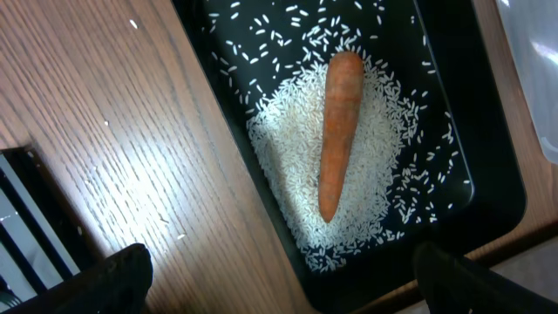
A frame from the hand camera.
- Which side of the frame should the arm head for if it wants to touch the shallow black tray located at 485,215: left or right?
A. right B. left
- A
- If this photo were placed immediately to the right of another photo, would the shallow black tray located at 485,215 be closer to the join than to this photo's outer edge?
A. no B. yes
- A
